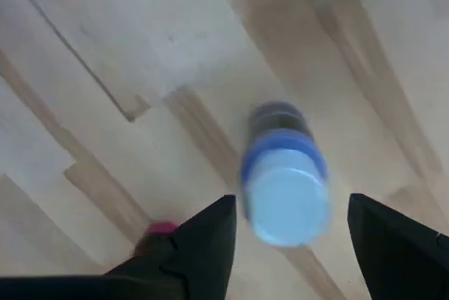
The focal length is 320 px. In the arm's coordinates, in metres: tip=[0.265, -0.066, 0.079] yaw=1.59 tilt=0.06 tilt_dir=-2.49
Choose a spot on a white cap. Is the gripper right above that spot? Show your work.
White cap: at (287, 199)
Spot straight below the gripper: (300, 211)
Gap right in the picture ≈ -0.004 m
Gap up in the picture ≈ 0.007 m
Picture right, in the arm's axes = (cos(yaw), sin(yaw)) = (cos(1.59), sin(1.59)) = (-0.019, 1.000)
Picture up, in the arm's axes = (-sin(yaw), cos(yaw)) = (-1.000, -0.019)
Move = gap right × picture right + gap up × picture up = -0.004 × (-0.019, 1.000) + 0.007 × (-1.000, -0.019) = (-0.007, -0.004) m
Goal = tip + move = (0.265, -0.066) + (-0.007, -0.004) = (0.258, -0.070) m
Length of the move = √((-0.007)² + (-0.004)²) = 0.008 m
Lined up (within 0.02 m)? 0.008 < 0.02, so yes
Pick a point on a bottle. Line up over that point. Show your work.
Bottle: at (283, 169)
Spot straight below the gripper: (300, 211)
Gap right in the picture ≈ -0.006 m
Gap up in the picture ≈ 0.017 m
Picture right, in the arm's axes = (cos(yaw), sin(yaw)) = (cos(1.59), sin(1.59)) = (-0.019, 1.000)
Picture up, in the arm's axes = (-sin(yaw), cos(yaw)) = (-1.000, -0.019)
Move = gap right × picture right + gap up × picture up = -0.006 × (-0.019, 1.000) + 0.017 × (-1.000, -0.019) = (-0.017, -0.006) m
Goal = tip + move = (0.265, -0.066) + (-0.017, -0.006) = (0.248, -0.072) m
Length of the move = √((-0.017)² + (-0.006)²) = 0.018 m
Lined up to begin with (within 0.02 m)? 0.018 < 0.02, so yes
